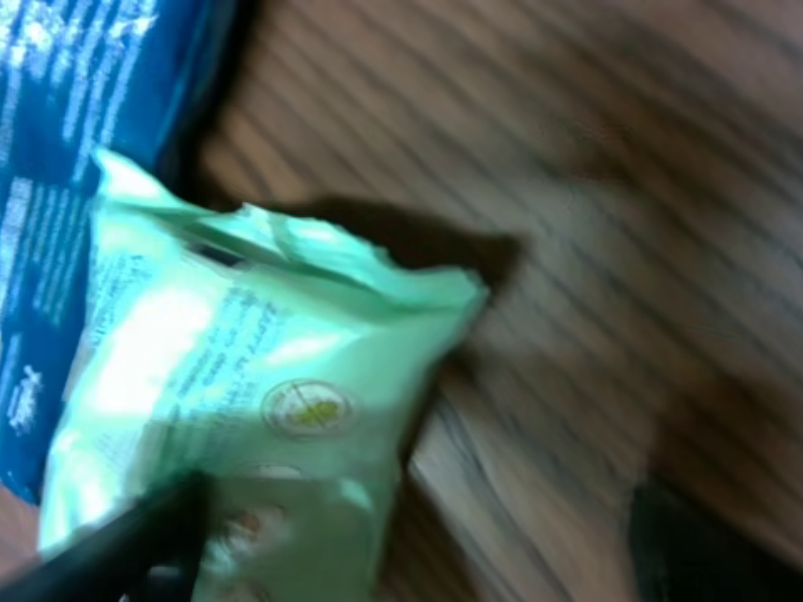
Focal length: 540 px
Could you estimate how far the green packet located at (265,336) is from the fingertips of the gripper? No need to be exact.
38 millimeters.
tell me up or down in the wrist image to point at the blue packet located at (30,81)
Up.
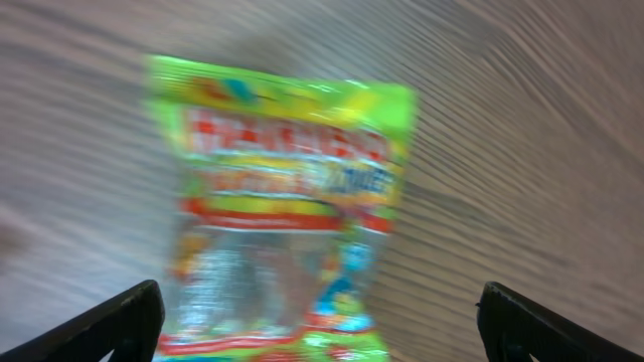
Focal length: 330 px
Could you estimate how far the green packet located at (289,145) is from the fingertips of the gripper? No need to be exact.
117 millimeters.
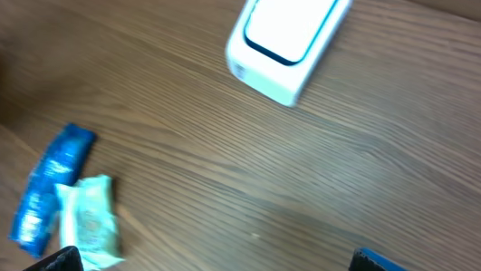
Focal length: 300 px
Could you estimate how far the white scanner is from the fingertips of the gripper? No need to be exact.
258 millimeters.
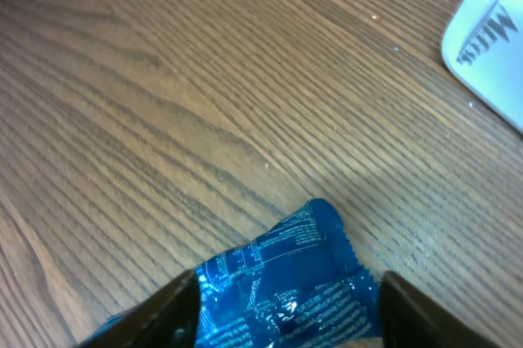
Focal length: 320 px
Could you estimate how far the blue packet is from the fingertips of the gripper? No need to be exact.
32 millimeters.
